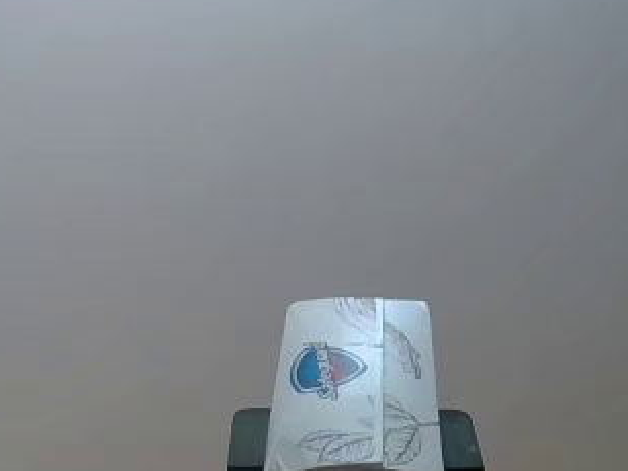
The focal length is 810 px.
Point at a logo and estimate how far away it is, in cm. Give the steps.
Pixel: (326, 367)
Edge pixels: (293, 361), (349, 380)
Apparent size = √((349 - 293)² + (380 - 361)²) = 59 px
True size ≈ 1.3 cm
Depth = focal length × true size / apparent size = 810 × 1.3 / 59 = 17.8 cm
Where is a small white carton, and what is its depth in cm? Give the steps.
Pixel: (352, 459)
Edge pixels: (266, 455), (439, 448)
Apparent size = √((439 - 266)² + (455 - 448)²) = 173 px
True size ≈ 3.3 cm
Depth = focal length × true size / apparent size = 810 × 3.3 / 173 = 15.5 cm
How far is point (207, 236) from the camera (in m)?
0.480
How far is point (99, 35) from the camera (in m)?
0.505
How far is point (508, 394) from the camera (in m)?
0.432
